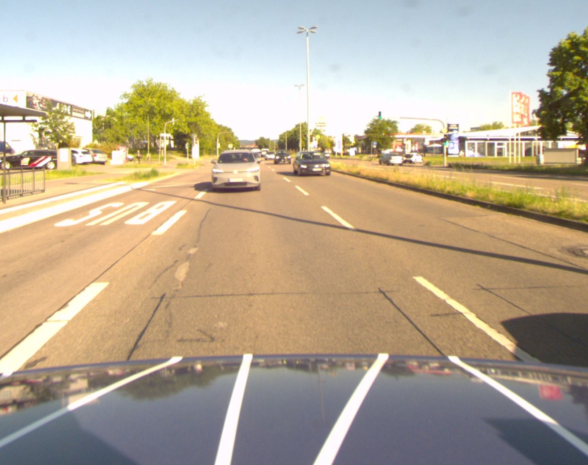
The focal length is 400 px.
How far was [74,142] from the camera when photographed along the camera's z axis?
3554 cm

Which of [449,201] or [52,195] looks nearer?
[449,201]

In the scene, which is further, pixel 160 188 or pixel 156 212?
pixel 160 188

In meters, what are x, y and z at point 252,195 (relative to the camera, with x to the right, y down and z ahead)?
(-1.63, -1.42, 14.81)

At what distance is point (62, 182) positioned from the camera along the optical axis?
17.9 meters

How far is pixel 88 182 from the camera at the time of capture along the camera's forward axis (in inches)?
728

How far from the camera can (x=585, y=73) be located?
3315 cm

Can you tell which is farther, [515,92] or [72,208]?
[515,92]

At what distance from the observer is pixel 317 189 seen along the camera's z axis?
55.0ft

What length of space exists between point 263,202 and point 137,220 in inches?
176

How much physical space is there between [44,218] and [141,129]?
230 ft

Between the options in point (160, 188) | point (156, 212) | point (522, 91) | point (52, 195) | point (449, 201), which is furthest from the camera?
point (522, 91)

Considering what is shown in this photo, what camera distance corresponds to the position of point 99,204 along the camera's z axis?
42.4 ft

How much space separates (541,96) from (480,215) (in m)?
30.9

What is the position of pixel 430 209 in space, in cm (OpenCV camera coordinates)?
(352, -69, 1117)

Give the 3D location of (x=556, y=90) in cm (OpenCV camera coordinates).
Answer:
(2031, -1131, 3244)

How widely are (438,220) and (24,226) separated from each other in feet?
31.5

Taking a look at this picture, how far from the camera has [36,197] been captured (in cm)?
1289

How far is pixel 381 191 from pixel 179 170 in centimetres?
2253

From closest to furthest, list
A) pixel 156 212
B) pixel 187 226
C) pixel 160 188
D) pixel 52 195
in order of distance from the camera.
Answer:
pixel 187 226, pixel 156 212, pixel 52 195, pixel 160 188

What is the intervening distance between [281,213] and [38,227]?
5.96 meters

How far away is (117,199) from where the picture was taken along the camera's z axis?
14263mm

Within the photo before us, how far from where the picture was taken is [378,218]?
9.92 meters
